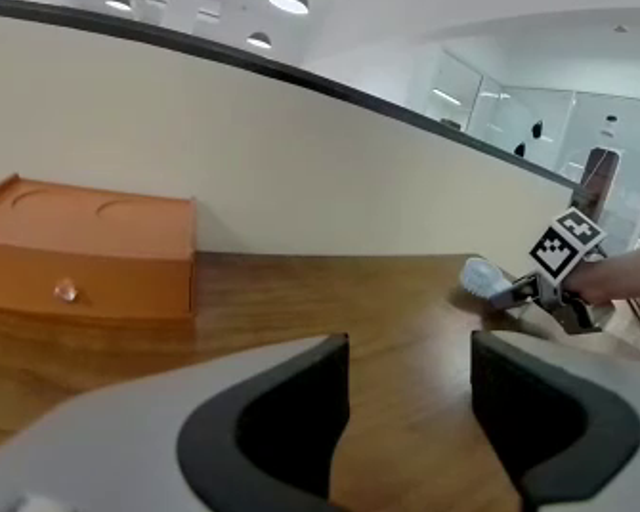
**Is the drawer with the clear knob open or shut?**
The drawer appears to be shut.

**closer to camera: the point at (192, 144) or the point near (482, 279)? Return JSON.**
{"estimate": "point at (192, 144)"}

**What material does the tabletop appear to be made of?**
The tabletop appears to be made of wood or a wood-like laminate.

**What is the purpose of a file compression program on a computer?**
A file compression program reduces the amount of storage space that files occupy.

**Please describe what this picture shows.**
The picture shows a wooden surface viewed between two dark gripper fingers, with an orange drawer unit on the left, a pale partition behind it, and a device bearing black-and-white square markers beside a person's arm on the right.

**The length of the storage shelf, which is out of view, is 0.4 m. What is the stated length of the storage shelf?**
0.4 m

